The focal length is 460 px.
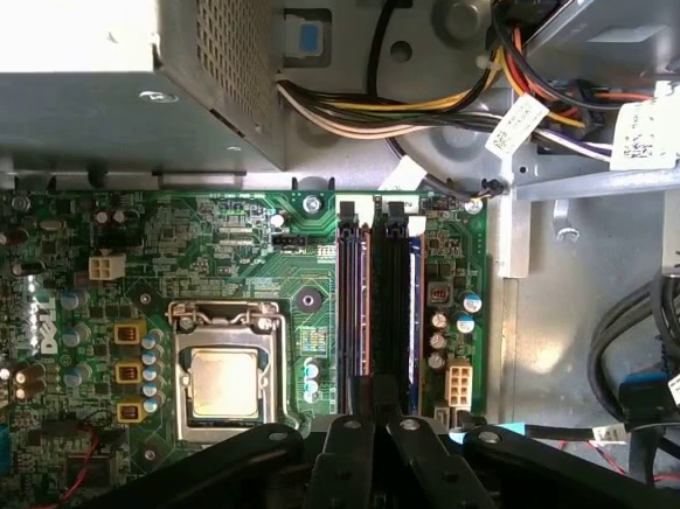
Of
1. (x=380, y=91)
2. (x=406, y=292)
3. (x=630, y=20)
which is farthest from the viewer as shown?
(x=380, y=91)

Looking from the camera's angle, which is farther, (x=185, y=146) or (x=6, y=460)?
(x=6, y=460)

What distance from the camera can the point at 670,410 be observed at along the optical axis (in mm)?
199

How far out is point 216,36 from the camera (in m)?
0.095

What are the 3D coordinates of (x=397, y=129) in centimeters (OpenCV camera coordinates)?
(2.6, -5.6, 20.7)

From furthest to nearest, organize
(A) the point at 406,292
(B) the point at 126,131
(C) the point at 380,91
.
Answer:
1. (C) the point at 380,91
2. (A) the point at 406,292
3. (B) the point at 126,131

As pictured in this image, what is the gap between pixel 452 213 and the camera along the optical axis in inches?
8.21

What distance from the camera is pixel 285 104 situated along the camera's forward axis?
0.212 m

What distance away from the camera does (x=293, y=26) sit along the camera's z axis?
0.209 meters

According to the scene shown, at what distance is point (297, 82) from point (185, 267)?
9.9 cm

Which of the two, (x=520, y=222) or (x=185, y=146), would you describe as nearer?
(x=185, y=146)

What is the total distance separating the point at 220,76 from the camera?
98mm

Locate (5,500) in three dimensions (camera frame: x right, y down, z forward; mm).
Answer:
(-161, 118, 219)

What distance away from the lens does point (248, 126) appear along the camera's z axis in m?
0.129

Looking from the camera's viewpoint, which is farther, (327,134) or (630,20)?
(327,134)

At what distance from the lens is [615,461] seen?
0.713 feet

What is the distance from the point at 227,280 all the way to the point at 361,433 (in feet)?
0.385

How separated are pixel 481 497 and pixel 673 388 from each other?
0.549 feet

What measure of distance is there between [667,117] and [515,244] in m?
0.118

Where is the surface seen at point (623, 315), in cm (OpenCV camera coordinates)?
(13.6, 2.9, 22.1)

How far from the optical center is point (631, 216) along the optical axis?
0.225m

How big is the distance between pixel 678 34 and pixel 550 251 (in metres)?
0.105
